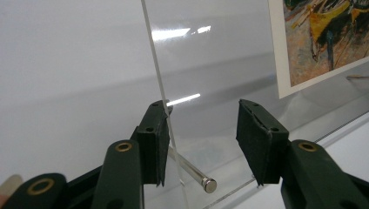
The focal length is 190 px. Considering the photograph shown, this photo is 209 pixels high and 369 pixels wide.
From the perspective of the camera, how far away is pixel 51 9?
253mm

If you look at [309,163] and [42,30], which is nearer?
[309,163]

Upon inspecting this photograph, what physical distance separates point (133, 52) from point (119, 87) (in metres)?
0.059

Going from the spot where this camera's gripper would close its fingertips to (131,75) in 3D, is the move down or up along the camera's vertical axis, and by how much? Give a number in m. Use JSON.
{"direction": "up", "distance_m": 0.040}

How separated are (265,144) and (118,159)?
0.181ft

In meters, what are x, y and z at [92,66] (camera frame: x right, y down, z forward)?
(-0.100, -0.041, 0.204)

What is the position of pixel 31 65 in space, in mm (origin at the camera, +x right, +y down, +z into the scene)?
(-155, -39, 190)

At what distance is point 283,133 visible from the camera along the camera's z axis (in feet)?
0.234

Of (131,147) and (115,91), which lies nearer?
(131,147)

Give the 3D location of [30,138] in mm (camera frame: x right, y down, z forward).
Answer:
(-121, 26, 146)

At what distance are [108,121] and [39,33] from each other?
0.152 meters

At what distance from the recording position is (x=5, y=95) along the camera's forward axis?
16.4 centimetres

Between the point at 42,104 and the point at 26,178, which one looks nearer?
the point at 26,178

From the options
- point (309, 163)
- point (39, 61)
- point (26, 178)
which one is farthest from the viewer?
point (39, 61)

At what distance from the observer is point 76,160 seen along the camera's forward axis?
142 millimetres

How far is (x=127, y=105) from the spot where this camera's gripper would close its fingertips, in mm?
94

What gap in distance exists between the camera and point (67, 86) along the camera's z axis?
0.182 meters

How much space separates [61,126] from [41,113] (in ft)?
0.077

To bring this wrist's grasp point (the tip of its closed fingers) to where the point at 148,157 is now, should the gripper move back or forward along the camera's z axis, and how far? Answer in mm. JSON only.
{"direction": "back", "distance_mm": 36}

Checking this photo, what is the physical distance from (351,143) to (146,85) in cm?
23.5

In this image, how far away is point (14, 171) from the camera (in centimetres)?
13.1

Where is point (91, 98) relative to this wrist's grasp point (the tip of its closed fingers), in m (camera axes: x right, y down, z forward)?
(-0.098, -0.013, 0.065)

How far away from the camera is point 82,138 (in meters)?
0.154

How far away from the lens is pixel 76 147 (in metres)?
0.148

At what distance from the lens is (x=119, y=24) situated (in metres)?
0.261

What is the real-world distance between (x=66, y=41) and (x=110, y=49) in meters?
0.053

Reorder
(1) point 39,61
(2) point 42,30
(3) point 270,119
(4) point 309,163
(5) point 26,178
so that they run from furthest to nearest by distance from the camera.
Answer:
(2) point 42,30 → (1) point 39,61 → (5) point 26,178 → (3) point 270,119 → (4) point 309,163
